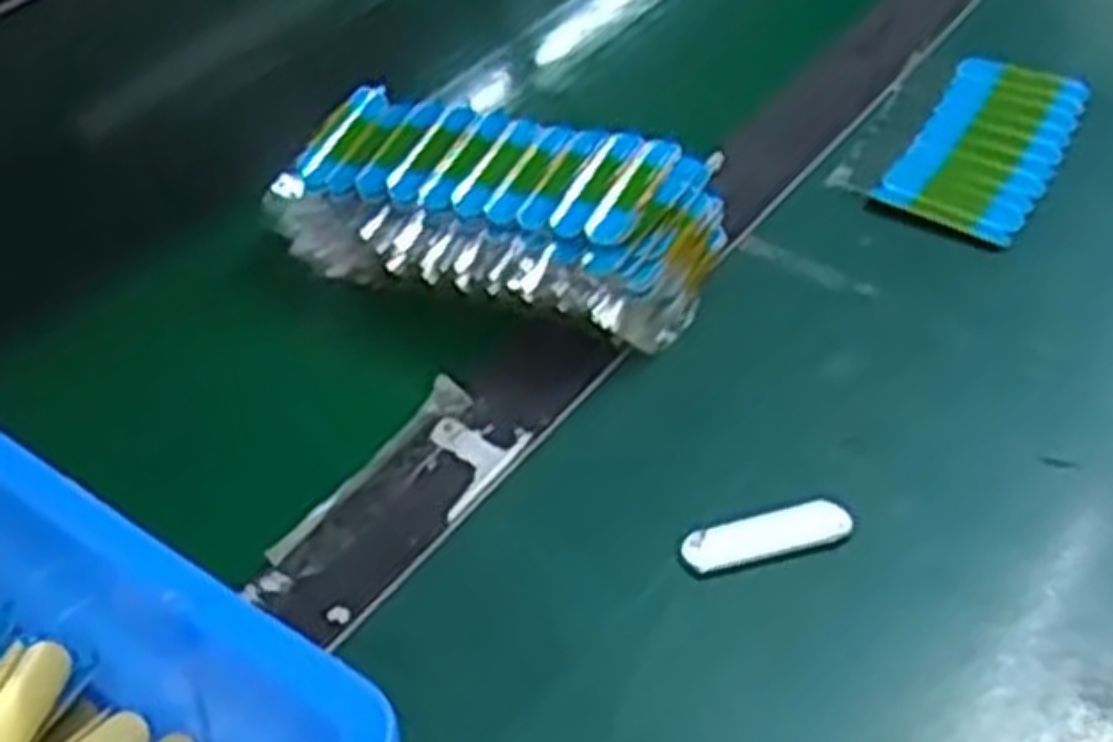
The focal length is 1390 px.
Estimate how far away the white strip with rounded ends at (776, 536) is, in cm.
47.7
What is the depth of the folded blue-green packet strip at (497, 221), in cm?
57.5
